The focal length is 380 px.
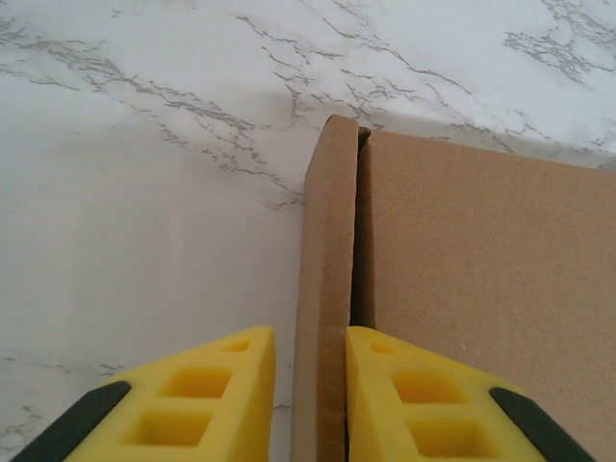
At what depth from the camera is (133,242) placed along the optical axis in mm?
131

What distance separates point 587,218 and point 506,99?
9.4 centimetres

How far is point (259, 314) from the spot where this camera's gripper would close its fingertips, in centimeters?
4.6

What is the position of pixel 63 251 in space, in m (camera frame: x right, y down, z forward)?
(-0.080, 0.007, 0.123)

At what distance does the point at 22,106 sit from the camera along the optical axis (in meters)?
0.130

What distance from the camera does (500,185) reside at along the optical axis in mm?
136

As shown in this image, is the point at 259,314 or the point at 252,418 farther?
the point at 259,314

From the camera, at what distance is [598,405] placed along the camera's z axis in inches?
4.66

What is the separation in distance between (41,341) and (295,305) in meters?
0.083

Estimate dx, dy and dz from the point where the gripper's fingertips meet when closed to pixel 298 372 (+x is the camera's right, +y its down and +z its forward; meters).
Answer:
(-0.004, 0.019, 0.032)

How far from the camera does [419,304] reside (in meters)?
0.112

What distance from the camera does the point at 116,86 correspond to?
142mm

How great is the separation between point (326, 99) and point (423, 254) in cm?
8.9

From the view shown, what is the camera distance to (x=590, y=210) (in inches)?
5.62

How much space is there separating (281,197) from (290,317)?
4.7 centimetres

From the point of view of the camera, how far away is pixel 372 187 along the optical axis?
12.1 cm

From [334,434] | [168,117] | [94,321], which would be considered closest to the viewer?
[334,434]

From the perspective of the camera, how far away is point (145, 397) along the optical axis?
6.0 cm

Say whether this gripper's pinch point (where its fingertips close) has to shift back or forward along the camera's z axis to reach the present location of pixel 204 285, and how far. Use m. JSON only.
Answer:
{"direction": "forward", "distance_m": 0.039}

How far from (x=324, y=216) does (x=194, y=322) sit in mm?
63

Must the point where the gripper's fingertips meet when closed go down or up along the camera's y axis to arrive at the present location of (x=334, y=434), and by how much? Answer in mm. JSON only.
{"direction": "down", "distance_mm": 17}

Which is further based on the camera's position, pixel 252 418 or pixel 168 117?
pixel 168 117

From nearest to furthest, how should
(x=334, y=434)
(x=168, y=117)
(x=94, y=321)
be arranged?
(x=334, y=434)
(x=94, y=321)
(x=168, y=117)

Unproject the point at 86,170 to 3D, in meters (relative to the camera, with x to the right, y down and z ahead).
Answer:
(-0.078, -0.021, 0.132)

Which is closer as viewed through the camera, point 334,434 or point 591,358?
point 334,434

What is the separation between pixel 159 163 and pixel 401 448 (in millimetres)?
125

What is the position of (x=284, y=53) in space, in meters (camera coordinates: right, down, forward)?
(-0.010, -0.079, 0.169)
